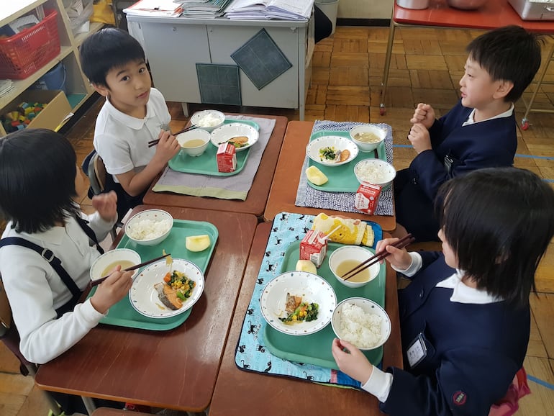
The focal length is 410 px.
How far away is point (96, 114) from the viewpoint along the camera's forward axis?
10.8 ft

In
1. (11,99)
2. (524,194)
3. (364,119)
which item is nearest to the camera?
(524,194)

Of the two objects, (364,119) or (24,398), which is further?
(364,119)

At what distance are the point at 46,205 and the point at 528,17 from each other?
9.23ft

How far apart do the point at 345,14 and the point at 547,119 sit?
242 cm

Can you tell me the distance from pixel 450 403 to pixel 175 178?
1.12 m

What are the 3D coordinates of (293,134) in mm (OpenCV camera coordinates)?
(69, -310, 1725)

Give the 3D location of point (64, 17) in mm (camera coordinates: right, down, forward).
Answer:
(-1532, -1371, 2930)

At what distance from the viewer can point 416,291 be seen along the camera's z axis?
1.16 m

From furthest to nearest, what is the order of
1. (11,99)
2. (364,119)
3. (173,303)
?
1. (364,119)
2. (11,99)
3. (173,303)

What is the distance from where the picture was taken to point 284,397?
0.90 m

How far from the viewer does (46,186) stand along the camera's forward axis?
103 cm

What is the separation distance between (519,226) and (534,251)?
0.06 m

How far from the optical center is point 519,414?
1532mm

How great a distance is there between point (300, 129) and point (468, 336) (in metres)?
1.11

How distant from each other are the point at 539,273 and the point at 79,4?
365 cm

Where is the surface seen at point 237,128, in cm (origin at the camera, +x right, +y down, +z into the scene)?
(-17, -34, 174)

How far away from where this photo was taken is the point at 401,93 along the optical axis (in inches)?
135

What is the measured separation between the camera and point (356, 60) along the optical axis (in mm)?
3916

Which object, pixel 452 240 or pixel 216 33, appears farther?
pixel 216 33

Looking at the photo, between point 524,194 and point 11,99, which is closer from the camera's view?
point 524,194

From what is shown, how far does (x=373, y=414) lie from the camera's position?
2.89 ft

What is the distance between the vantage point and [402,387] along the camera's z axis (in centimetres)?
88
